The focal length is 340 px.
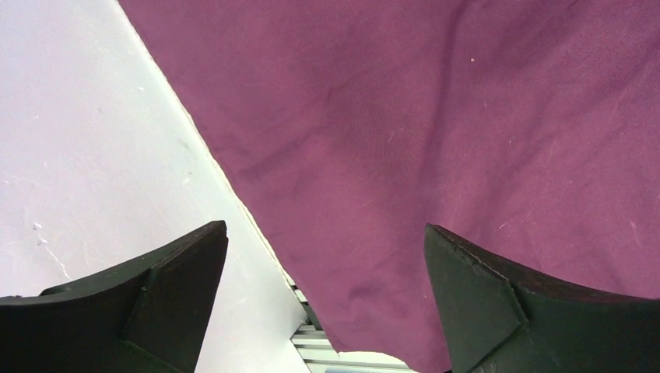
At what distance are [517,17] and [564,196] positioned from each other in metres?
0.130

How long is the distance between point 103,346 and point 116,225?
1.132 feet

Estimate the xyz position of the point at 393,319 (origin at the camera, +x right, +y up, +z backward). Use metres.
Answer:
(0.071, -0.147, -0.375)

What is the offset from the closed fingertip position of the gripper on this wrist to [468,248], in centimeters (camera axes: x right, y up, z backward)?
(4.7, -0.1, 4.1)

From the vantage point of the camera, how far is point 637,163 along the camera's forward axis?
214mm

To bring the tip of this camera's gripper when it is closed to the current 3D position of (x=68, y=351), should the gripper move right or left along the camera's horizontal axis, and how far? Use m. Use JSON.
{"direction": "left", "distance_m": 0.045}

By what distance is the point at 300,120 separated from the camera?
1.044ft

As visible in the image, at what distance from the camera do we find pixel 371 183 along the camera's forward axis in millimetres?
314

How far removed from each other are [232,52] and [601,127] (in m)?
0.302

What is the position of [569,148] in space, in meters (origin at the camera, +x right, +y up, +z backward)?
(0.163, 0.028, -0.227)

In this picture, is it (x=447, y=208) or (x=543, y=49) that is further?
(x=447, y=208)

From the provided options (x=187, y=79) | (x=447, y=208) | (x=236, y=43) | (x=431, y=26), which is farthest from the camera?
(x=187, y=79)

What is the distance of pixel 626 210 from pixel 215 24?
36.5 centimetres

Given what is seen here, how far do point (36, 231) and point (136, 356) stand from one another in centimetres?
32.0

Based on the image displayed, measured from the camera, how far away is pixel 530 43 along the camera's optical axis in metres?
0.209

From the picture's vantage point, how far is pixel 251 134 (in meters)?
0.353

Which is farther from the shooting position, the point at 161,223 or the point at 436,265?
the point at 161,223

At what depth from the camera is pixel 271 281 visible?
0.498 m

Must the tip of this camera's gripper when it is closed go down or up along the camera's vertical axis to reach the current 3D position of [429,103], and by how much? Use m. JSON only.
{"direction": "up", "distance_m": 0.083}

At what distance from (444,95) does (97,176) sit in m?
0.359

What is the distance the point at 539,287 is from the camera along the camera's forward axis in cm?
7.4

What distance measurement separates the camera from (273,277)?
500mm

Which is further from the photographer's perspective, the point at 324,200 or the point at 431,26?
the point at 324,200

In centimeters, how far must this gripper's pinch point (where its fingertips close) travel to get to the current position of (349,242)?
21.6

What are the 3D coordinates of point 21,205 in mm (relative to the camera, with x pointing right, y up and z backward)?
(-282, -15, -304)

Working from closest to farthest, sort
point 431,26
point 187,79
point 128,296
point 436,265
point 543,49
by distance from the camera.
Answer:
point 128,296
point 436,265
point 543,49
point 431,26
point 187,79

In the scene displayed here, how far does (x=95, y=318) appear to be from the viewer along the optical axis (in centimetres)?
6.5
